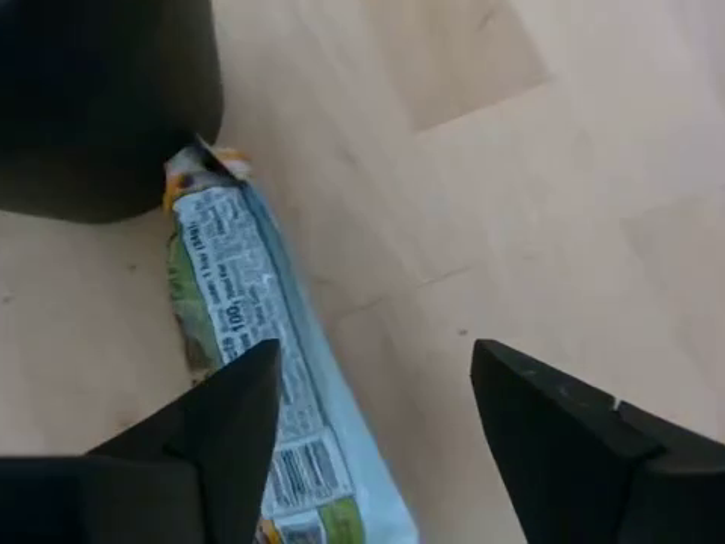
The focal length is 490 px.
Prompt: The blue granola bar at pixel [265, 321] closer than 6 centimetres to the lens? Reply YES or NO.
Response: NO.

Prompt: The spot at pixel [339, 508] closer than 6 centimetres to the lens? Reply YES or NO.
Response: NO.

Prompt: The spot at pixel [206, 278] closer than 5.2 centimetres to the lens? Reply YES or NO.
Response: NO.

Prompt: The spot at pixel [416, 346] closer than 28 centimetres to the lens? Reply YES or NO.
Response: YES.

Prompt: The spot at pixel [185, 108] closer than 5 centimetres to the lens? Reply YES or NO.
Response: NO.

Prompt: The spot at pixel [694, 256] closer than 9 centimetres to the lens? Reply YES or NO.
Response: NO.

